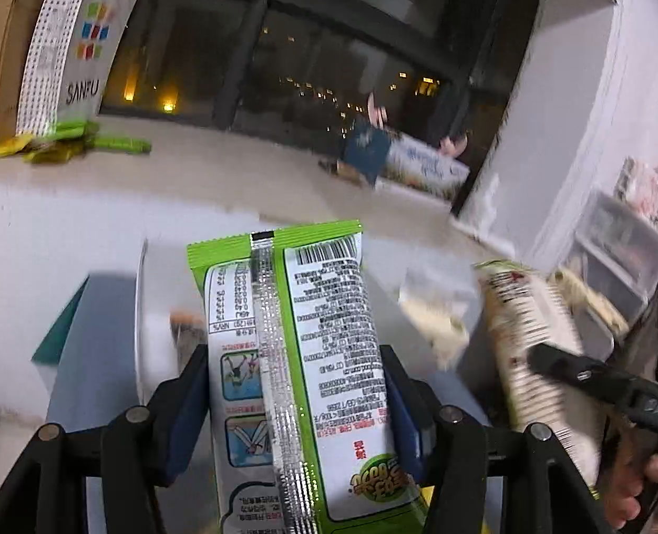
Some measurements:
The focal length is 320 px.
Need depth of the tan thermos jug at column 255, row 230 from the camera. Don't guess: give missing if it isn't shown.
missing
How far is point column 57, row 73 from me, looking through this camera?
364 mm.
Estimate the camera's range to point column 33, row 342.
371 mm.
